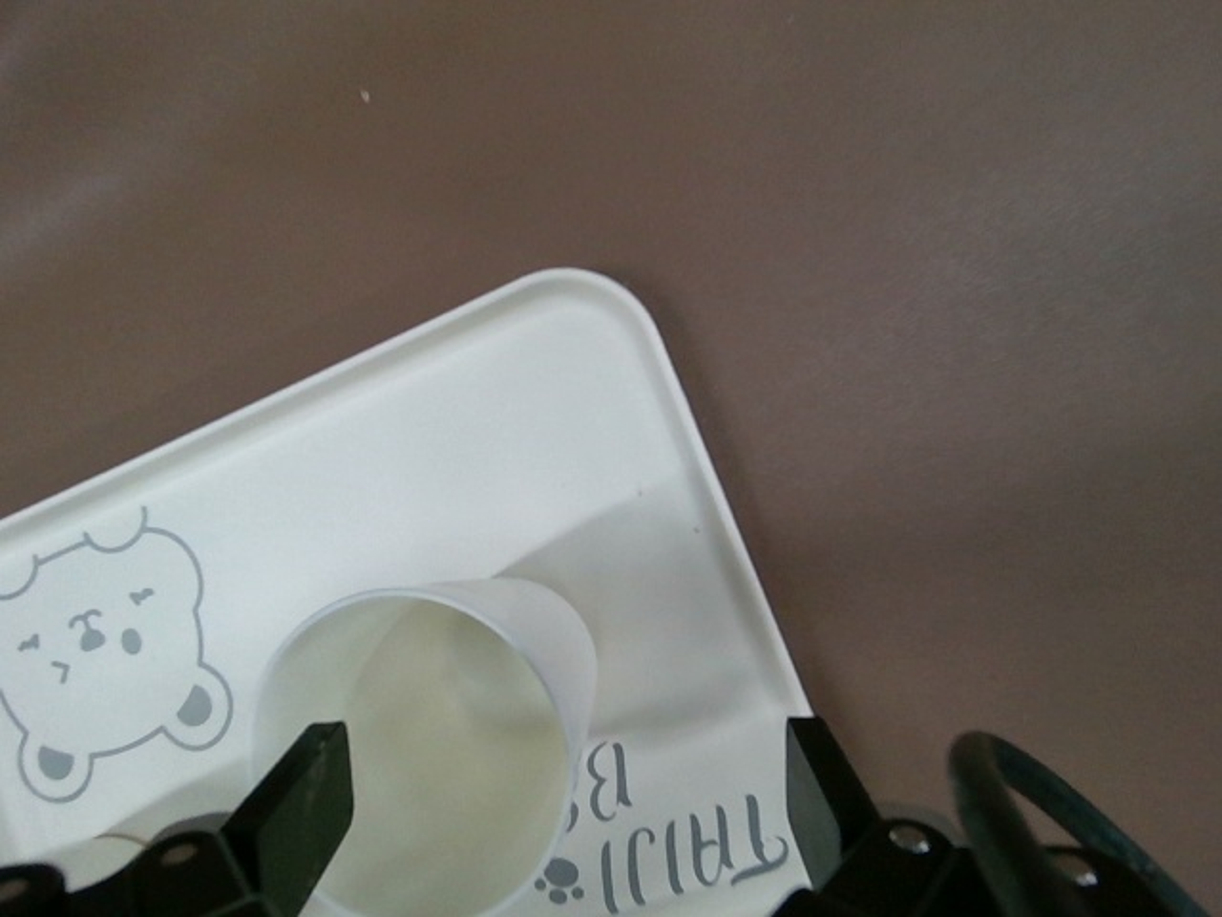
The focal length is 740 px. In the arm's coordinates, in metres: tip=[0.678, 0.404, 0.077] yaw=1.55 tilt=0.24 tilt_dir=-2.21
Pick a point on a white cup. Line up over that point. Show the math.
White cup: at (461, 682)
Where the gripper would land: (626, 650)
Gap right in the image ≈ -0.054 m
Gap up in the image ≈ -0.010 m
Image right, in the arm's axes = (cos(yaw), sin(yaw)) = (cos(1.55), sin(1.55)) = (0.021, 1.000)
Image up, in the arm's axes = (-sin(yaw), cos(yaw)) = (-1.000, 0.021)
Move = gap right × image right + gap up × image up = -0.054 × (0.021, 1.000) + (-0.010) × (-1.000, 0.021) = (0.009, -0.054) m
Target = tip + move = (0.678, 0.404) + (0.009, -0.054) = (0.687, 0.350) m
Distance to move = √(0.009² + (-0.054)²) = 0.055 m
Lined up to begin with (within 0.02 m)? 0.055 ≥ 0.02, so no
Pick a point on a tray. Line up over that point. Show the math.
Tray: at (516, 438)
Where the gripper would land: (626, 650)
Gap right in the image ≈ -0.035 m
Gap up in the image ≈ 0.069 m
Image right, in the arm's axes = (cos(yaw), sin(yaw)) = (cos(1.55), sin(1.55)) = (0.021, 1.000)
Image up, in the arm's axes = (-sin(yaw), cos(yaw)) = (-1.000, 0.021)
Move = gap right × image right + gap up × image up = -0.035 × (0.021, 1.000) + 0.069 × (-1.000, 0.021) = (-0.070, -0.034) m
Target = tip + move = (0.678, 0.404) + (-0.070, -0.034) = (0.608, 0.370) m
Distance to move = √((-0.070)² + (-0.034)²) = 0.078 m
Lined up to begin with (within 0.02 m)? 0.078 ≥ 0.02, so no
